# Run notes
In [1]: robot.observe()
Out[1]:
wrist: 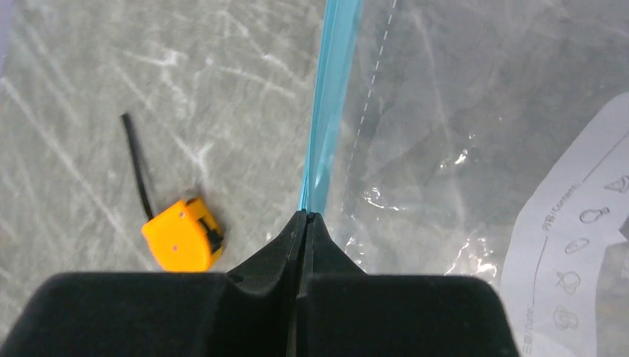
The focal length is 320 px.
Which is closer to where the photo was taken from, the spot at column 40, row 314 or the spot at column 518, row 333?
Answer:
The spot at column 40, row 314.
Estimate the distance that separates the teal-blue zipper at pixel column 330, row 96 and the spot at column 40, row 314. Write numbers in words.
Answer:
Seventeen centimetres.
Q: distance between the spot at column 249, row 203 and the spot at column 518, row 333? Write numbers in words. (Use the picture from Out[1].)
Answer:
Nineteen centimetres.
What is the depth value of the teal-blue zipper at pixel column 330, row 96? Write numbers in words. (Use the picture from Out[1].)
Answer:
Nineteen centimetres.
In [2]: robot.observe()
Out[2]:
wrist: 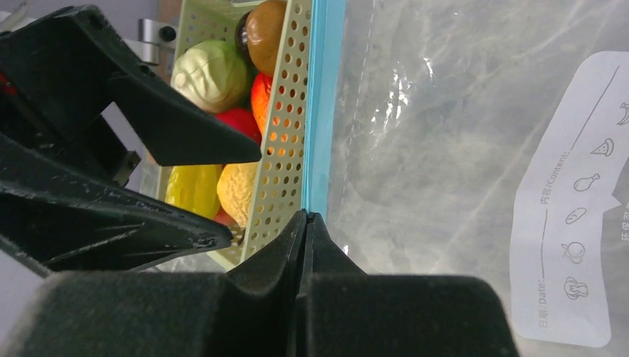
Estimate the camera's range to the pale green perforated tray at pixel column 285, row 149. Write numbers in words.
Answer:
Thirty-three centimetres.
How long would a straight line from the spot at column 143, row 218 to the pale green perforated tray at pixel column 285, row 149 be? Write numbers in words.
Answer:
Twenty centimetres.
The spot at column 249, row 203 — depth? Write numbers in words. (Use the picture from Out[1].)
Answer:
Twenty-three centimetres.
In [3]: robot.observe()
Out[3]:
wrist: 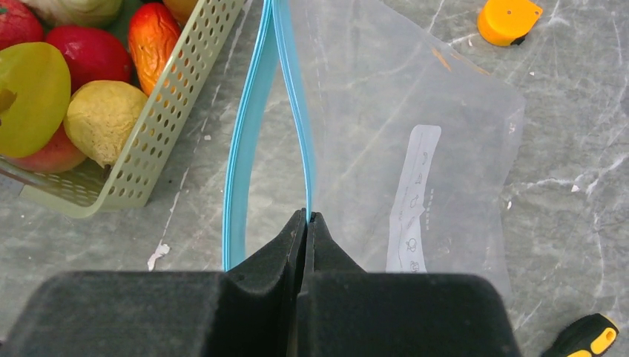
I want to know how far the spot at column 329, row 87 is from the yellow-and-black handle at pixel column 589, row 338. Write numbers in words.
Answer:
Thirty-five centimetres.
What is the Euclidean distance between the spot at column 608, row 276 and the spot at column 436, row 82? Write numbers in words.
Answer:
Twenty-seven centimetres.
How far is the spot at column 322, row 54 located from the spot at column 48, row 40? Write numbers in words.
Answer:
Twenty-six centimetres.
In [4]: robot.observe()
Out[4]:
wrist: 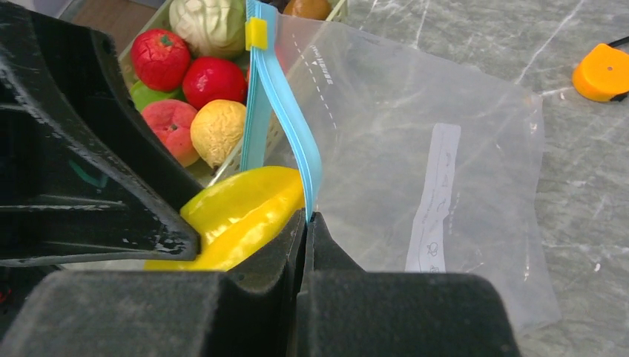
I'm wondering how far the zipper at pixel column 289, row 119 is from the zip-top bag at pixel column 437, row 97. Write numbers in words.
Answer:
Thirty centimetres.
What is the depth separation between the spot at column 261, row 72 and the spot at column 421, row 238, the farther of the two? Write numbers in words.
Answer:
Twenty centimetres.
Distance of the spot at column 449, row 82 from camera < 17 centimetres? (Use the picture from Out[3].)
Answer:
No.
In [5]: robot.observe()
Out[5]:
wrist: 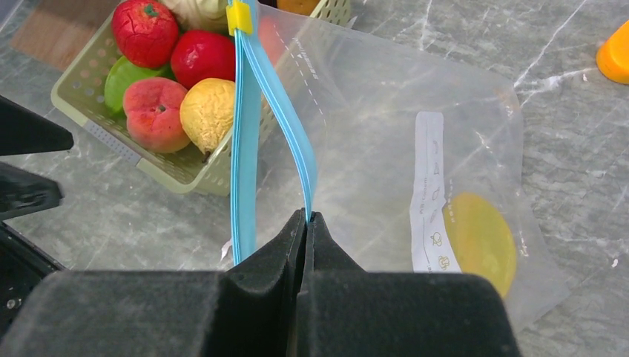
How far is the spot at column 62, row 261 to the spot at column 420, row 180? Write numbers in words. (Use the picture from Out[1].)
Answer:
Thirty-six centimetres.
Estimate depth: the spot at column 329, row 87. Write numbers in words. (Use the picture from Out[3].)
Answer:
Thirty-six centimetres.
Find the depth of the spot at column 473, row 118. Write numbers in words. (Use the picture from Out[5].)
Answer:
Thirty-four centimetres.
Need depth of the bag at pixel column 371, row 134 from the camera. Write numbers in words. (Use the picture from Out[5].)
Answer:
Thirty-six centimetres.
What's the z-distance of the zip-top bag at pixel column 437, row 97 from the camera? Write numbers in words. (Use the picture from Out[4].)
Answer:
Thirty-nine centimetres.
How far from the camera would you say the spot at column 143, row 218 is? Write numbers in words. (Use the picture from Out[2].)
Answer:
Fourteen centimetres.
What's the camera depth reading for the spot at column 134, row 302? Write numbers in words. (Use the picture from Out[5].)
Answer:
Three centimetres.
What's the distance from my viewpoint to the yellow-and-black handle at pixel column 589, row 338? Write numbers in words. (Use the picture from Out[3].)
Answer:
Twenty-nine centimetres.
